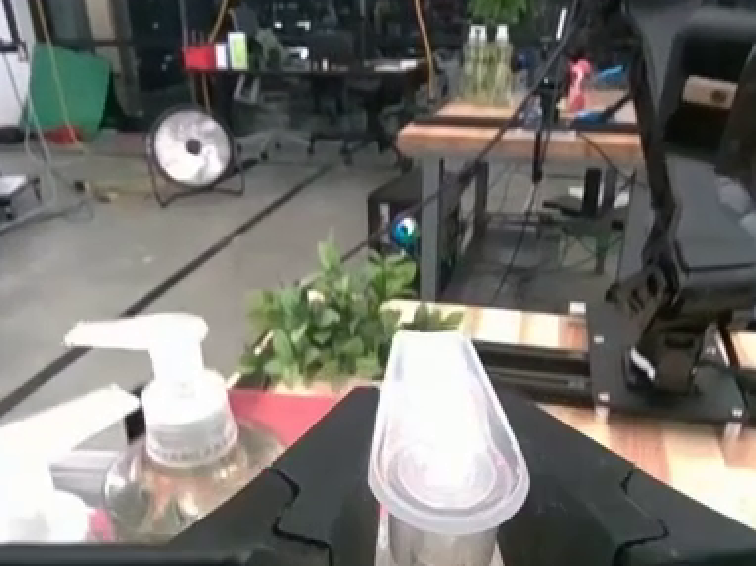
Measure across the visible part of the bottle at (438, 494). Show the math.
Actual size ≈ 1.9 cm
Opposite edges: (374, 494), (525, 496)
Size in the image = √((525 - 374)² + (496 - 494)²) = 151 px
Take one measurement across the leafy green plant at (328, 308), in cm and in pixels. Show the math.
Actual size ≈ 9.3 cm
Opposite edges: (315, 381), (339, 254)
Size in the image = √((339 - 315)² + (381 - 254)²) = 129 px
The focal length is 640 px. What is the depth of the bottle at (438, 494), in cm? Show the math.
Depth = focal length · actual size / size in the image = 640 · 1.9 / 151 = 8.1 cm
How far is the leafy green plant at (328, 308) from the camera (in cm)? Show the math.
Depth = focal length · actual size / size in the image = 640 · 9.3 / 129 = 46.1 cm
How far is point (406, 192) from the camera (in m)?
2.219
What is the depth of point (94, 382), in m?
2.159
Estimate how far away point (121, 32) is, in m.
4.322
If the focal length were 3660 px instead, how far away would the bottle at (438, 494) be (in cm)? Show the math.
Depth = focal length · actual size / size in the image = 3660 · 1.9 / 151 = 46.1 cm
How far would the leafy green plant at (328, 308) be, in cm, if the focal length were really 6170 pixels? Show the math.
Depth = focal length · actual size / size in the image = 6170 · 9.3 / 129 = 444.8 cm
